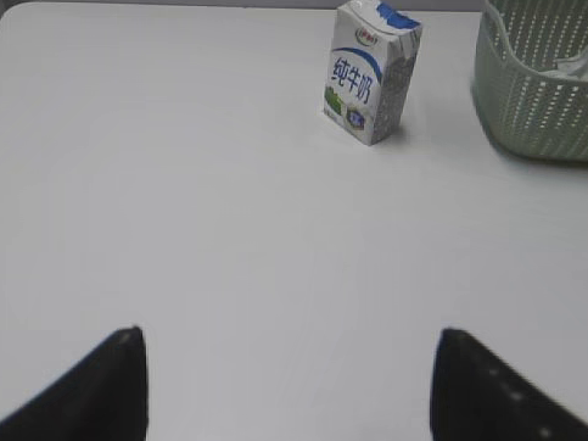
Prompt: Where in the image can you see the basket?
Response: column 567, row 111

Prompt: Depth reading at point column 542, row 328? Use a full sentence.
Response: Along the camera's viewing axis, point column 542, row 328 is 41.5 centimeters out.

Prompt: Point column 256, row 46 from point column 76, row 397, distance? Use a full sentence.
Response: The estimated distance from point column 76, row 397 to point column 256, row 46 is 58.1 centimeters.

